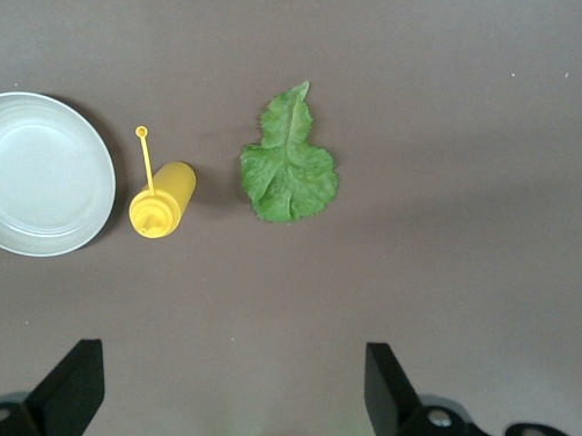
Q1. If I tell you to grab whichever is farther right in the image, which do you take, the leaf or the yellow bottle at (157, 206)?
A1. the leaf

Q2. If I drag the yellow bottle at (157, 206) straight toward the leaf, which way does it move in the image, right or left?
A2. right

